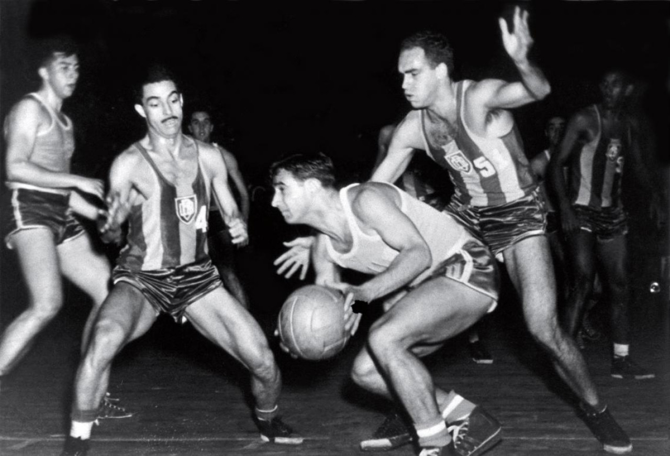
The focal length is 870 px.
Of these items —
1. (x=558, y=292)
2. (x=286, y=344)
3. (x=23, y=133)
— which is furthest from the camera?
(x=558, y=292)

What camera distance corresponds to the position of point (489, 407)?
5445mm

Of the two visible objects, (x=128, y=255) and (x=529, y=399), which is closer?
(x=128, y=255)

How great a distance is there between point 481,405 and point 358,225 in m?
1.93

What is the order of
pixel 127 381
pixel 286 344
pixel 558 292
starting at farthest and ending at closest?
pixel 558 292, pixel 127 381, pixel 286 344

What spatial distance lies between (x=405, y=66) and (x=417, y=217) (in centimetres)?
87

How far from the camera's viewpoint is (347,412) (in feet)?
17.8

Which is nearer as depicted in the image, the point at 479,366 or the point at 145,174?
the point at 145,174

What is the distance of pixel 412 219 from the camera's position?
14.3 ft

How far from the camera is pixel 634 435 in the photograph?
4672mm

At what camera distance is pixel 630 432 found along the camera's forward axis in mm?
4746

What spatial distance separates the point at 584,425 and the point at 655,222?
551cm

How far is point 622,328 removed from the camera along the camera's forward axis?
638 cm

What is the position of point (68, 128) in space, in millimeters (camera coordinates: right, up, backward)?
(-1620, 607, -5281)

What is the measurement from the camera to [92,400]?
4.13 m

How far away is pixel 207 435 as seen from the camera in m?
4.89

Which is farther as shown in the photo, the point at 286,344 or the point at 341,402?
the point at 341,402

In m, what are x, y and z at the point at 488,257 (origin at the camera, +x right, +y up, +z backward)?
(0.78, -0.15, -4.46)

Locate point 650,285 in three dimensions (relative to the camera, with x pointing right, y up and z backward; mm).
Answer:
(3828, -691, -10539)

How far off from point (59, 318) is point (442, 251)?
7.30 meters

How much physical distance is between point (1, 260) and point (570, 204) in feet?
26.6

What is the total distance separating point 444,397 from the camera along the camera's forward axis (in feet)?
14.9

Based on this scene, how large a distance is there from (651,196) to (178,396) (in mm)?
4836
